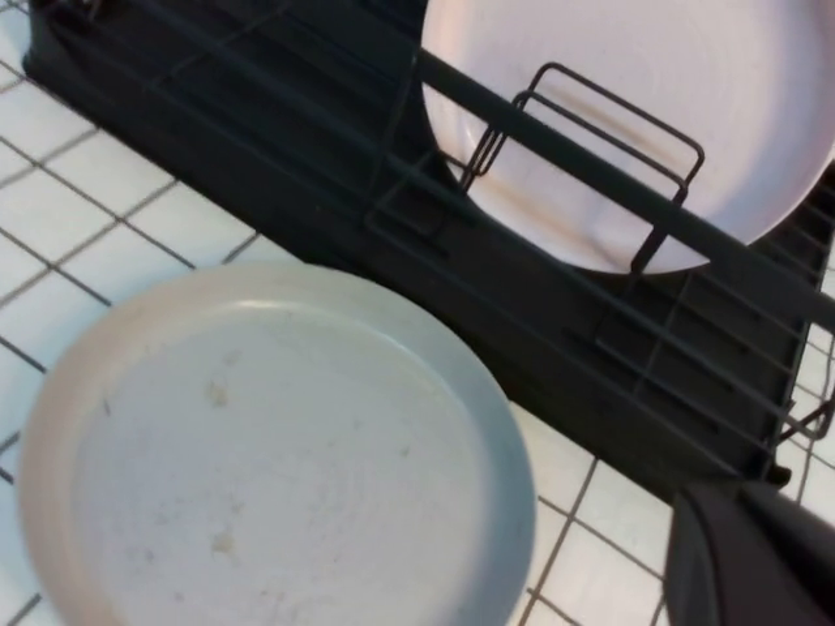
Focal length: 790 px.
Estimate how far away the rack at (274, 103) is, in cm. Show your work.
Actual span ≈ 41.9 cm
Edge pixels: (33, 40), (800, 356)
Span in pixels = √((800 − 33)² + (356 − 40)²) = 830 px
Depth = focal length × actual span ÷ span in pixels = 790 × 41.9 ÷ 830 = 39.9 cm
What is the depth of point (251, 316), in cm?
34.6
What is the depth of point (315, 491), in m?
0.309
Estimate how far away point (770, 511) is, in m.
0.102
